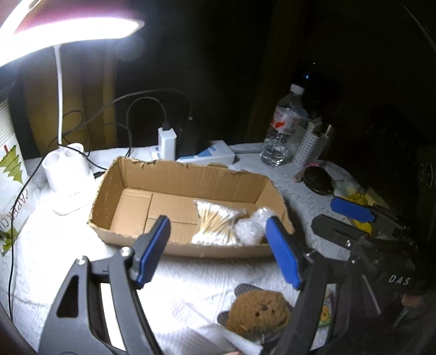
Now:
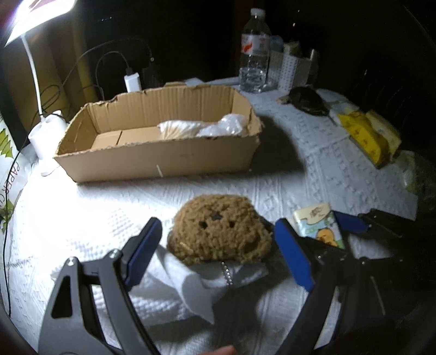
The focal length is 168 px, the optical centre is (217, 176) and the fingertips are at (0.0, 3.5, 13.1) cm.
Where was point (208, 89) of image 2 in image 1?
[246, 175]
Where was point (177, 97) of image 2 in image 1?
[217, 177]
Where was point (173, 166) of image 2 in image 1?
[214, 254]
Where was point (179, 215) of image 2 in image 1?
[238, 308]
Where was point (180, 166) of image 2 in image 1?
[221, 254]
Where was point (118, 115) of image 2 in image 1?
[152, 178]
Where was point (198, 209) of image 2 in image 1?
[254, 305]
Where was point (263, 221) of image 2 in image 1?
[288, 307]
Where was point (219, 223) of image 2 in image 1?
[266, 312]
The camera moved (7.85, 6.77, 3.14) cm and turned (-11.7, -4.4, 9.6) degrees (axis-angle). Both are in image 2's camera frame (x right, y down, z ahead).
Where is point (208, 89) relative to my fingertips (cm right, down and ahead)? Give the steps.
Match in image 1: (246, 175)
Lens distortion: large, but it has little effect on this depth
Without the rotation = (246, 175) rotated by (11.7, 4.4, -9.6) degrees = (257, 134)
Parallax in x = 257 - 208 = 49 px
Pixels from centre = 257 - 217 = 40 px
Depth = (focal length × move right - pixels from centre × move ahead) / parallax = (168 × 7.85 - 40 × 3.14) / 49 = (1318.8 - 125.6) / 49 = 1193.2 / 49 = 24.4 cm
Right of the camera ≈ -1.4 cm
Down from the camera ≈ -14.0 cm
From the fingertips = (right, down, depth) - fingertips = (-1.4, -14.0, 24.4) - (0.0, 3.5, 13.1) = (-1.4, -17.5, 11.3) cm
Between the fingers? no
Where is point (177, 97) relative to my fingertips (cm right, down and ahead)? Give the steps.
Match in image 1: (217, 177)
Lens distortion: too large to triangulate
Estimated depth ≈ 23.7 cm
Right of the camera ≈ -6.1 cm
Down from the camera ≈ -12.3 cm
From the fingertips = (right, down, depth) - fingertips = (-6.1, -12.3, 23.7) - (0.0, 3.5, 13.1) = (-6.1, -15.8, 10.6) cm
Between the fingers? no
